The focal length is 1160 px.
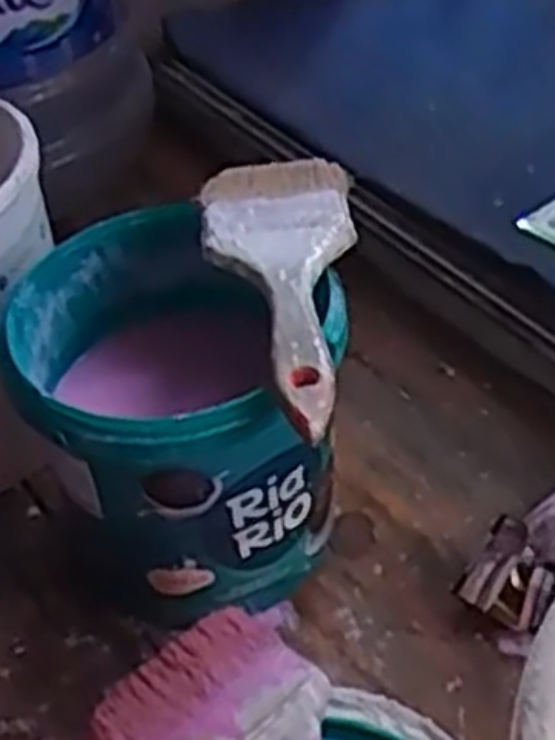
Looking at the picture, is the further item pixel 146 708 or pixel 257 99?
pixel 257 99

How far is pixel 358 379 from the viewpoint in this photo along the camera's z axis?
0.737 metres

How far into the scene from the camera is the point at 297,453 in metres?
0.560

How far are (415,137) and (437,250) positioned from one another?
0.155 metres

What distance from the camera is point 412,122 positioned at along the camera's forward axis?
0.865m

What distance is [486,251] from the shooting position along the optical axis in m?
0.728

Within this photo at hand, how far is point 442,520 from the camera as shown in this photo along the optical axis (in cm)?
64.7

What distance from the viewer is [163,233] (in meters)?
0.616

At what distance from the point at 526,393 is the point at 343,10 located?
1.454 ft

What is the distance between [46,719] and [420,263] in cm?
34.0

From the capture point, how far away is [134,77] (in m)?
0.825

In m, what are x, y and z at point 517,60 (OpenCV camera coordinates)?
(0.199, -0.256, 0.937)

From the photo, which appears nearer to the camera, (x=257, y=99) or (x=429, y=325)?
(x=429, y=325)

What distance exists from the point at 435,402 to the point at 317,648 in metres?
0.184

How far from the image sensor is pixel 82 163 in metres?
0.818

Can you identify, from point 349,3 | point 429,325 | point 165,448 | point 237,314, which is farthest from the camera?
point 349,3

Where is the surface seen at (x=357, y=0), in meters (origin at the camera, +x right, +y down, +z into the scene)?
(0.071, -0.326, 0.997)

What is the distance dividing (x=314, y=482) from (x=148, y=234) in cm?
15.6

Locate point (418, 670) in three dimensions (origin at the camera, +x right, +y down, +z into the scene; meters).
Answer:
(0.070, 0.147, 0.590)

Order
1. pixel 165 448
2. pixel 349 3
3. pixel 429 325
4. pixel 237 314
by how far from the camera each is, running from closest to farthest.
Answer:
pixel 165 448 < pixel 237 314 < pixel 429 325 < pixel 349 3

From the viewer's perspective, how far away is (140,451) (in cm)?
51.3

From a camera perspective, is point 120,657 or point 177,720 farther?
point 120,657

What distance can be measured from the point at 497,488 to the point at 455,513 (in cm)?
3.8
